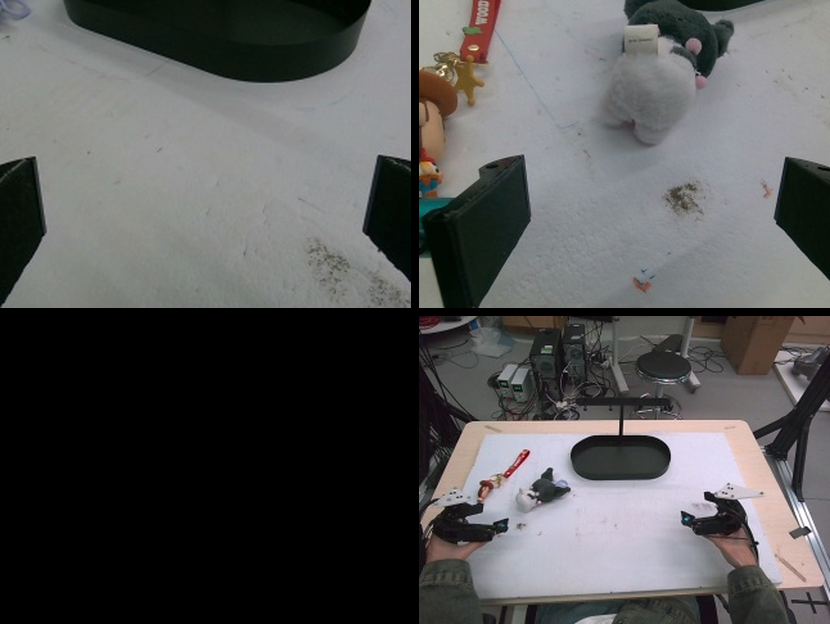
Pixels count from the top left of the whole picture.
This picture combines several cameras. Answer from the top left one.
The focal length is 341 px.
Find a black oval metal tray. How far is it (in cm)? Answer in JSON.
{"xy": [305, 58], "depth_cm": 22.8}
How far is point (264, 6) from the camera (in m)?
0.316
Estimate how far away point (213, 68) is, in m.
0.252
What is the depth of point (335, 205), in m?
0.171
